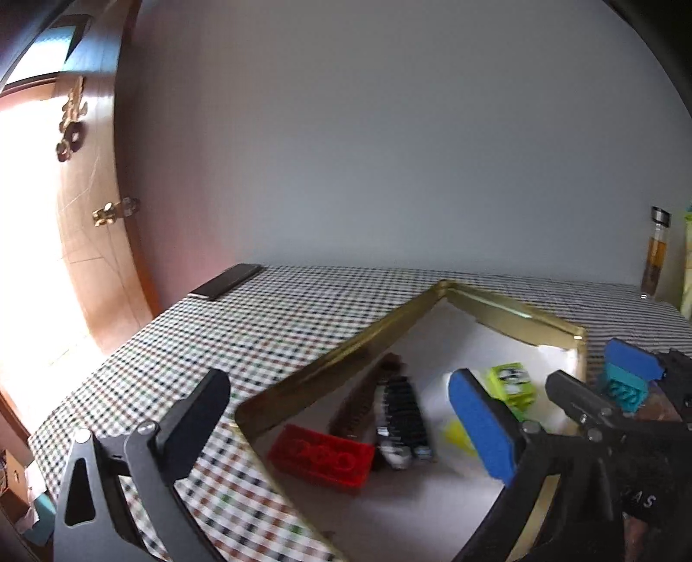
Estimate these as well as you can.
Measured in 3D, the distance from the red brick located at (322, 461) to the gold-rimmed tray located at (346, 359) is 10 cm.
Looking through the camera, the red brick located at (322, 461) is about 14 cm away.
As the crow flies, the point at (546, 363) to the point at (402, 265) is 33 cm.
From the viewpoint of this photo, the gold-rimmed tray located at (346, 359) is 22 cm away.
